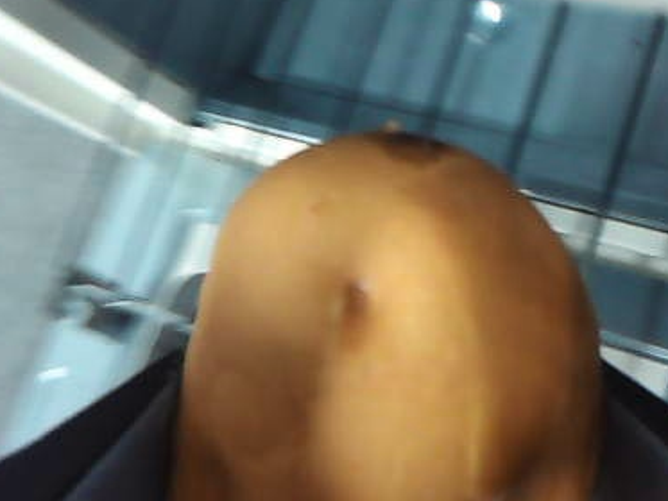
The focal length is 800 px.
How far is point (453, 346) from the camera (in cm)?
8.6
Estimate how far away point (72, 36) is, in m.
0.20
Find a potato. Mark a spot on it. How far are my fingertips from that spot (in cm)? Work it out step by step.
Where the fingertips would meet: pixel (391, 369), depth ≈ 13.4 cm
Potato: pixel (391, 405), depth ≈ 8.5 cm
Forward = object depth - fingertip depth = 8.5 - 13.4 = -4.9 cm
Right of the fingertips ≈ 0.0 cm
Down from the fingertips ≈ -0.6 cm
Straight-line distance = √(forward² + right² + down²) = √((-4.9)² + 0.0² + (-0.6)²) = 4.9 cm
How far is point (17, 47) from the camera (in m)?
0.21
